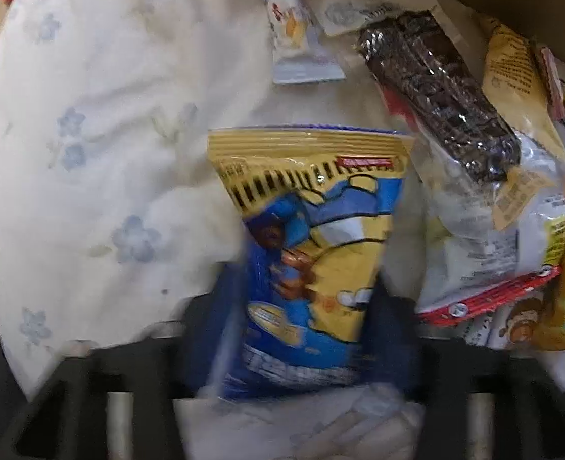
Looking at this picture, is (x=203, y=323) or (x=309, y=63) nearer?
(x=203, y=323)

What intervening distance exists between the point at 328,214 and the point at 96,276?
0.093m

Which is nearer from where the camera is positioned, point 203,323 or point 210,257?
point 203,323

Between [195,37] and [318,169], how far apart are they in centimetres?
8.1

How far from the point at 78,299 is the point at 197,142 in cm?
8.2

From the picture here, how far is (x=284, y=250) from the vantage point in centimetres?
9.6

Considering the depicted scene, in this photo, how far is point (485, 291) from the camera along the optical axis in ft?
0.359

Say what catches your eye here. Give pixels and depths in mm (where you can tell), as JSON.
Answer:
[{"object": "blue-and-yellow snack bag", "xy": [312, 231], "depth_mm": 91}, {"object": "dark chocolate bar", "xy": [438, 94]}, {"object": "bed", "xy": [105, 79], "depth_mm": 106}]

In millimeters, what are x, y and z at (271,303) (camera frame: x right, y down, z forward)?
(-4, 24, 101)

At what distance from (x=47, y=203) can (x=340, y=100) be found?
0.132m

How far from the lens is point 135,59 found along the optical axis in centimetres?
10.6

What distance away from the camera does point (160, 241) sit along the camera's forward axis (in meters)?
0.110

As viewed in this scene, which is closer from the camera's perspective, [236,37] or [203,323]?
[203,323]

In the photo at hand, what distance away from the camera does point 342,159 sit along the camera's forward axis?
0.082 meters

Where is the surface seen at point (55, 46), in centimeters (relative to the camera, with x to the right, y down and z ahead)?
(-11.6, -8.5, 10.3)

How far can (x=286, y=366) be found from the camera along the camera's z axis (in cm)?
10.2

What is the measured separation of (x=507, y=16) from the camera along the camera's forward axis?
4.46 inches

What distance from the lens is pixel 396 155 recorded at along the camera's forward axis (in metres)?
0.082
